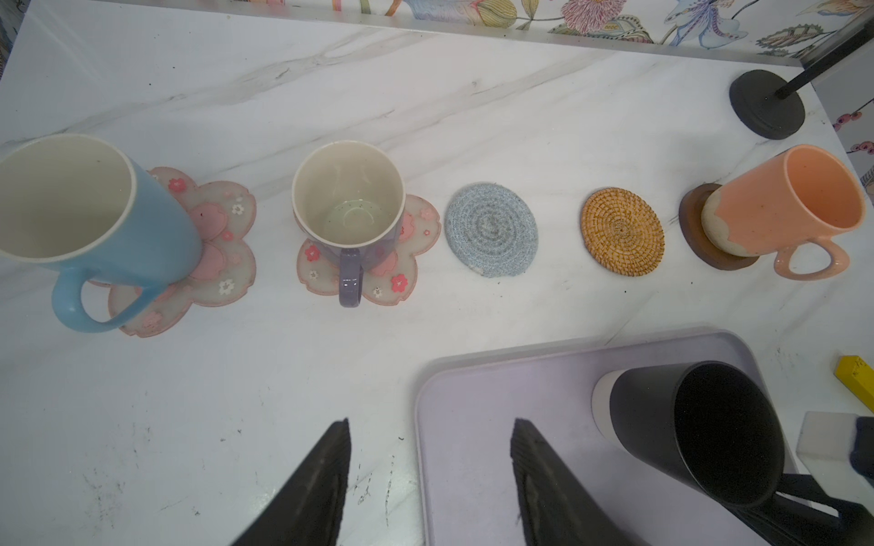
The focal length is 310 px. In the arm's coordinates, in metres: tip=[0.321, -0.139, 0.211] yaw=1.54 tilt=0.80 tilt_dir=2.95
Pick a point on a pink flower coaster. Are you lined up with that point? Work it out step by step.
Pink flower coaster: pixel (389, 281)
Where the gripper would land if lowered vertically: (397, 396)
Error right in the image ≈ -0.011 m
Error up in the image ≈ 0.103 m
Image right, in the arm's axes = (cos(yaw), sin(yaw)) = (cos(1.54), sin(1.54)) = (0.031, 1.000)
Image up, in the arm's axes = (-sin(yaw), cos(yaw)) = (-1.000, 0.031)
Move = error right · image right + error up · image up = -0.011 · (0.031, 1.000) + 0.103 · (-1.000, 0.031) = (-0.103, -0.008) m
Goal = tip + move = (0.321, -0.139) + (-0.103, -0.008) = (0.218, -0.147) m
Length of the move = √((-0.103)² + (-0.008)²) = 0.103 m
Lined up (within 0.02 m)? 0.103 ≥ 0.02, so no
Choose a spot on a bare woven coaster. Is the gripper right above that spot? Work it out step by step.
Bare woven coaster: pixel (623, 235)
Where the gripper would land if lowered vertically: (397, 396)
Error right in the image ≈ 0.265 m
Error up in the image ≈ 0.166 m
Image right, in the arm's axes = (cos(yaw), sin(yaw)) = (cos(1.54), sin(1.54)) = (0.031, 1.000)
Image up, in the arm's axes = (-sin(yaw), cos(yaw)) = (-1.000, 0.031)
Move = error right · image right + error up · image up = 0.265 · (0.031, 1.000) + 0.166 · (-1.000, 0.031) = (-0.158, 0.270) m
Goal = tip + move = (0.321, -0.139) + (-0.158, 0.270) = (0.163, 0.131) m
Length of the move = √((-0.158)² + 0.270²) = 0.313 m
Lined up (within 0.02 m)? 0.313 ≥ 0.02, so no
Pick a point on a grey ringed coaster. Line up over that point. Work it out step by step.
Grey ringed coaster: pixel (490, 224)
Where the gripper would land if lowered vertically: (397, 396)
Error right in the image ≈ 0.097 m
Error up in the image ≈ 0.167 m
Image right, in the arm's axes = (cos(yaw), sin(yaw)) = (cos(1.54), sin(1.54)) = (0.031, 1.000)
Image up, in the arm's axes = (-sin(yaw), cos(yaw)) = (-1.000, 0.031)
Move = error right · image right + error up · image up = 0.097 · (0.031, 1.000) + 0.167 · (-1.000, 0.031) = (-0.164, 0.102) m
Goal = tip + move = (0.321, -0.139) + (-0.164, 0.102) = (0.157, -0.037) m
Length of the move = √((-0.164)² + 0.102²) = 0.193 m
Lined up before the move (within 0.02 m)? 0.193 ≥ 0.02, so no
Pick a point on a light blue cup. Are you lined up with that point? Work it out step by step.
Light blue cup: pixel (92, 220)
Where the gripper would land if lowered vertically: (397, 396)
Error right in the image ≈ -0.245 m
Error up in the image ≈ 0.126 m
Image right, in the arm's axes = (cos(yaw), sin(yaw)) = (cos(1.54), sin(1.54)) = (0.031, 1.000)
Image up, in the arm's axes = (-sin(yaw), cos(yaw)) = (-1.000, 0.031)
Move = error right · image right + error up · image up = -0.245 · (0.031, 1.000) + 0.126 · (-1.000, 0.031) = (-0.134, -0.241) m
Goal = tip + move = (0.321, -0.139) + (-0.134, -0.241) = (0.187, -0.380) m
Length of the move = √((-0.134)² + (-0.241)²) = 0.276 m
Lined up (within 0.02 m)? 0.276 ≥ 0.02, so no
